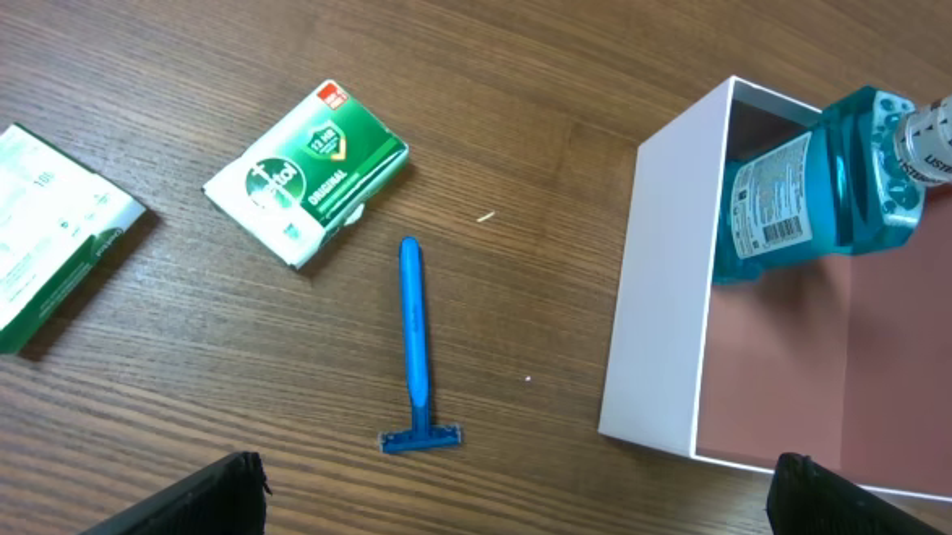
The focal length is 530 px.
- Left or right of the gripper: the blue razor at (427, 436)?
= left
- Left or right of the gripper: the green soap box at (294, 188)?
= left
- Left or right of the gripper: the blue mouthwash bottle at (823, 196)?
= right
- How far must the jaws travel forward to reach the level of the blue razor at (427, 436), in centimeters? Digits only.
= 14.5
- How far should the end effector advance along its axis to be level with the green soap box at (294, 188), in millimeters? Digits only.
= 182
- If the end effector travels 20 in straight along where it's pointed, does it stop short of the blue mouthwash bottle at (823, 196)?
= Nope.
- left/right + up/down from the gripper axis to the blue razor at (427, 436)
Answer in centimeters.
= left 4.8, then down 11.8
